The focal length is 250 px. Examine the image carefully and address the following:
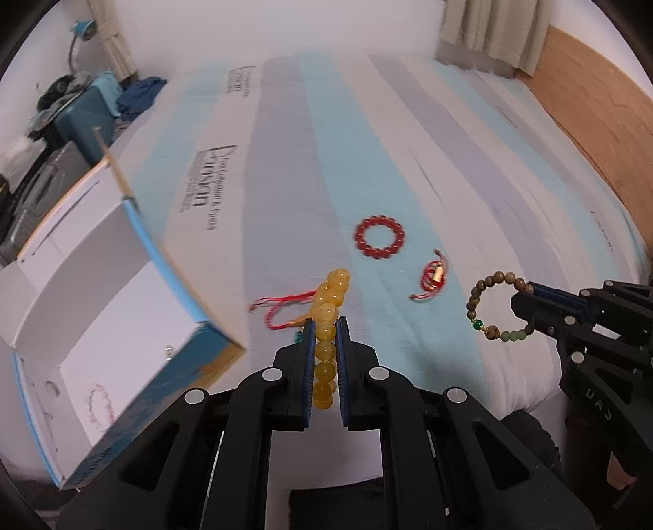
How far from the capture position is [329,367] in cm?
11.8

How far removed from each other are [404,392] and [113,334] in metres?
0.40

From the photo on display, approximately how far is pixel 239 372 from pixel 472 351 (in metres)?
0.29

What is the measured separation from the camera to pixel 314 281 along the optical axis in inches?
12.63

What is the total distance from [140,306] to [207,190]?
0.24 m

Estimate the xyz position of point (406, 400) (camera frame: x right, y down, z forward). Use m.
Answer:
(0.024, 0.038, 0.063)

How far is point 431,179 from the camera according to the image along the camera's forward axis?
0.43 m

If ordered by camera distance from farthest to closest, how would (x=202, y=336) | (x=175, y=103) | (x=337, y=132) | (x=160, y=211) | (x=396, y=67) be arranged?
(x=396, y=67)
(x=175, y=103)
(x=337, y=132)
(x=160, y=211)
(x=202, y=336)

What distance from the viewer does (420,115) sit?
58.0cm

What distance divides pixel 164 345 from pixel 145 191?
35.8 centimetres

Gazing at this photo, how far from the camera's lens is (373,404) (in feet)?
0.22

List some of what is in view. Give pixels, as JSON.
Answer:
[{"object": "yellow round-bead bracelet", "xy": [327, 326]}, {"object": "open white box", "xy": [61, 285]}]

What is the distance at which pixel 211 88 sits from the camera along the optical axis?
2.217ft

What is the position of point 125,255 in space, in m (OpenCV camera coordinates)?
(-0.295, -0.018, 0.287)

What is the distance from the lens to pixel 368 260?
33.8cm

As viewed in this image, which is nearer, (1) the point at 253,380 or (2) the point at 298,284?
(1) the point at 253,380

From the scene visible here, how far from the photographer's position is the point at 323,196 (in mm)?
401

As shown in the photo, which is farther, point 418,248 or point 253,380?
point 418,248
